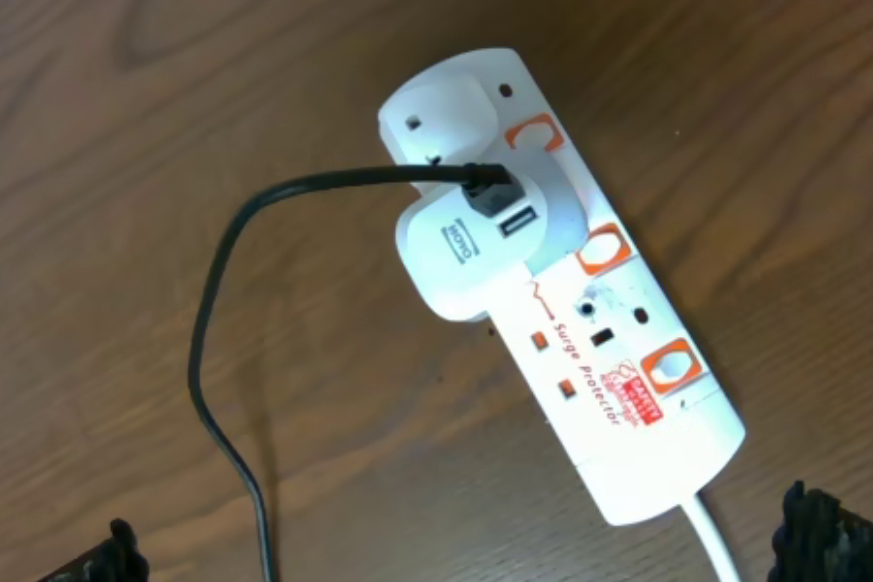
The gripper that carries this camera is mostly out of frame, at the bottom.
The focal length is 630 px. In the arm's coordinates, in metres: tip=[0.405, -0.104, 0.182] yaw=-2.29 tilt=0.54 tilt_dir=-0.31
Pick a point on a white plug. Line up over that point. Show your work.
White plug: at (470, 255)
Spot straight below the gripper: (545, 452)
Gap right in the picture ≈ -0.022 m
Gap up in the picture ≈ 0.077 m
Picture right, in the arm's axes = (cos(yaw), sin(yaw)) = (cos(-2.29), sin(-2.29)) = (-0.659, -0.752)
Picture up, in the arm's axes = (-sin(yaw), cos(yaw)) = (0.752, -0.659)
Move = gap right * picture right + gap up * picture up = -0.022 * (-0.659, -0.752) + 0.077 * (0.752, -0.659) = (0.072, -0.034) m
Goal = tip + move = (0.405, -0.104) + (0.072, -0.034) = (0.477, -0.138) m
Distance to move = sqrt(0.072^2 + (-0.034)^2) = 0.080 m
Lined up to begin with (within 0.02 m)? 0.080 >= 0.02, so no
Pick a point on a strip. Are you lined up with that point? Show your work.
Strip: at (606, 359)
Spot straight below the gripper: (545, 452)
Gap right in the picture ≈ 0.026 m
Gap up in the picture ≈ 0.040 m
Picture right, in the arm's axes = (cos(yaw), sin(yaw)) = (cos(-2.29), sin(-2.29)) = (-0.659, -0.752)
Picture up, in the arm's axes = (-sin(yaw), cos(yaw)) = (0.752, -0.659)
Move = gap right * picture right + gap up * picture up = 0.026 * (-0.659, -0.752) + 0.040 * (0.752, -0.659) = (0.013, -0.046) m
Goal = tip + move = (0.405, -0.104) + (0.013, -0.046) = (0.418, -0.150) m
Distance to move = sqrt(0.013^2 + (-0.046)^2) = 0.048 m
Lined up (within 0.02 m)? 0.048 >= 0.02, so no
